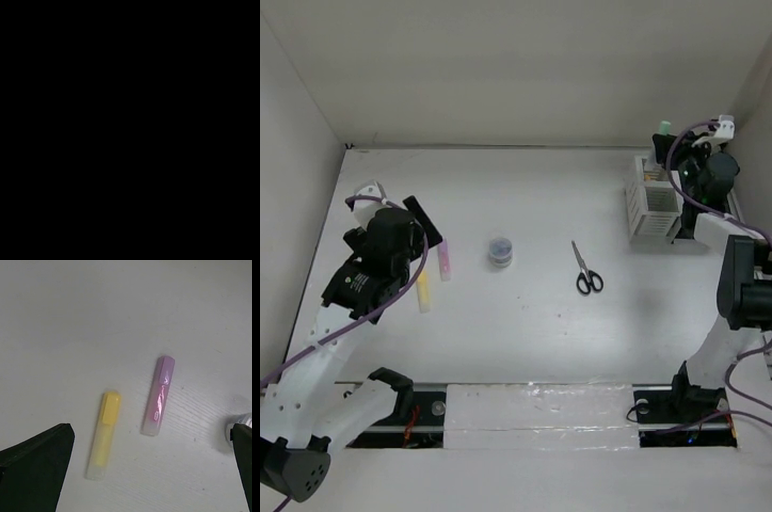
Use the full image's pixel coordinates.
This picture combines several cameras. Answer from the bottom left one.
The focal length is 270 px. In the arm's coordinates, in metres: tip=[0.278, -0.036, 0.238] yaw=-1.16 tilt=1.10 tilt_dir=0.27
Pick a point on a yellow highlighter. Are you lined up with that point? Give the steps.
Yellow highlighter: pixel (104, 433)
Spot straight below the gripper: (114, 442)
Error right in the picture ≈ -0.014 m
Error up in the picture ≈ 0.013 m
Picture right, in the arm's axes = (cos(yaw), sin(yaw)) = (cos(-1.16), sin(-1.16)) = (0.399, -0.917)
Picture up, in the arm's axes = (-sin(yaw), cos(yaw)) = (0.917, 0.399)
Move = error right × picture right + error up × picture up = -0.014 × (0.399, -0.917) + 0.013 × (0.917, 0.399) = (0.006, 0.018) m
Target = tip + move = (0.278, -0.036) + (0.006, 0.018) = (0.284, -0.018) m
Distance to move = √(0.006² + 0.018²) = 0.019 m
Lined up (within 0.02 m)? 0.019 < 0.02, so yes
